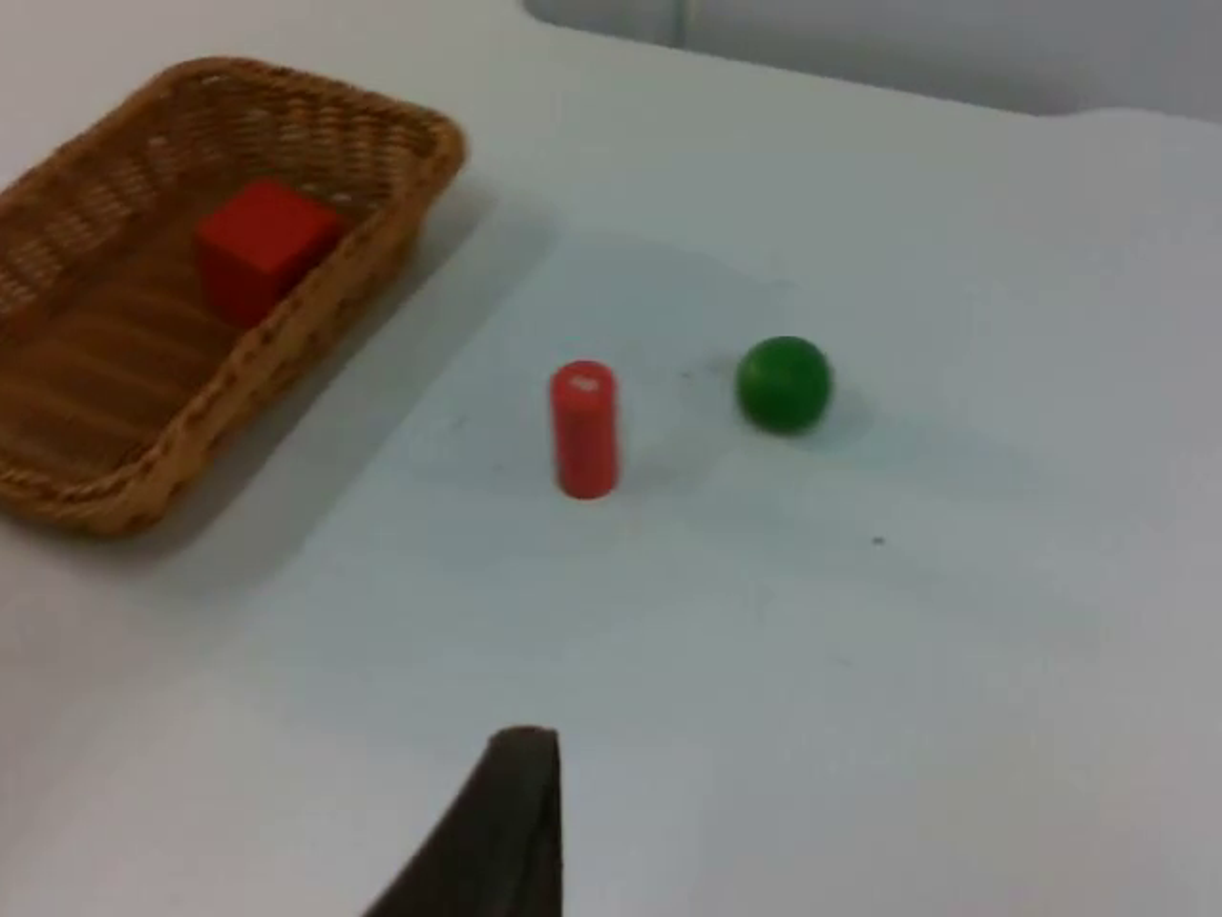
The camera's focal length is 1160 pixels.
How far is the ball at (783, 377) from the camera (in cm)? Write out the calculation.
True span ≈ 4.3 cm
Edge pixels: (783, 337), (783, 432)
Apparent span = 432 - 337 = 95 px
Distance from the camera = focal length · true span / apparent span = 1160 · 4.3 / 95 = 52.5 cm
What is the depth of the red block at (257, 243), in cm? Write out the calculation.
True span ≈ 6.9 cm
Edge pixels: (206, 297), (303, 197)
Apparent span = √((303 - 206)² + (297 - 197)²) = 139 px
Distance from the camera = focal length · true span / apparent span = 1160 · 6.9 / 139 = 57.6 cm
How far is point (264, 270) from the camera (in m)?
0.538
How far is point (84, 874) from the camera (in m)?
0.415
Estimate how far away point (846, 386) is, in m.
0.566
